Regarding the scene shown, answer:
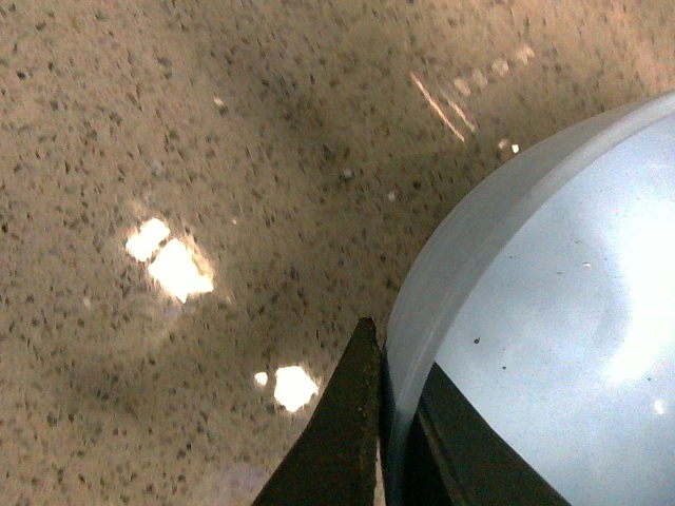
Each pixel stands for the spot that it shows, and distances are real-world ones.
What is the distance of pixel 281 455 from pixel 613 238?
11.6 cm

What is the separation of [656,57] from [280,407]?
168mm

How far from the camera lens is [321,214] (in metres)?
0.121

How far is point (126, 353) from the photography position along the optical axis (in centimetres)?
11.5

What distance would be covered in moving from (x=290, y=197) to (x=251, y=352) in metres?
0.046

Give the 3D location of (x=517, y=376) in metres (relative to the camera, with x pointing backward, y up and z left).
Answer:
(-0.126, -0.035, -0.054)

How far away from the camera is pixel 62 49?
0.105 metres

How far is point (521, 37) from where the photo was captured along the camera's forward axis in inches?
5.10

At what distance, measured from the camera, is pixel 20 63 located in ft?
0.340

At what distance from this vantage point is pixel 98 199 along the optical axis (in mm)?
110

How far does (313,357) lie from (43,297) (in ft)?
0.243

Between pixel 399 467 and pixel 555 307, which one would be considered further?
pixel 555 307

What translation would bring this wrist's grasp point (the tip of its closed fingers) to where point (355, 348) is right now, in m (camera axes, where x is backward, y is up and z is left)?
(0.015, 0.000, 0.006)

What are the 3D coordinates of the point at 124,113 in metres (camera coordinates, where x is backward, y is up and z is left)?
(-0.109, 0.038, 0.055)

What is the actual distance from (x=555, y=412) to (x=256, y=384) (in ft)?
0.300

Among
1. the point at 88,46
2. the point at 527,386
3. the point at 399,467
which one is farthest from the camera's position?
the point at 527,386

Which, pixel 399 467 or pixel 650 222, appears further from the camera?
pixel 650 222

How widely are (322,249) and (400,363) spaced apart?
0.180 feet

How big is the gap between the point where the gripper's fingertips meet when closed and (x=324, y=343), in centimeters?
2.8

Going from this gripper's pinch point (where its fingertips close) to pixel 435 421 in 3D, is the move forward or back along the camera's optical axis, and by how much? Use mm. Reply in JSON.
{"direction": "back", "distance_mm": 35}

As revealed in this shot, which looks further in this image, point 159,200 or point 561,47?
point 561,47

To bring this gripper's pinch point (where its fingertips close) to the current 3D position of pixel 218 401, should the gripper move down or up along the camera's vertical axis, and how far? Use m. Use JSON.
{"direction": "down", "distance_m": 0.022}

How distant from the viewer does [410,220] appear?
127 mm

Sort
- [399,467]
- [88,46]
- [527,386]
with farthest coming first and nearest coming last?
[527,386]
[88,46]
[399,467]

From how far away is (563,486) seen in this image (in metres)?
0.126

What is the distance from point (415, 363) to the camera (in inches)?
2.73

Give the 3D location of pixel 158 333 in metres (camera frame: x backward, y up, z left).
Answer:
(-0.116, -0.021, 0.049)
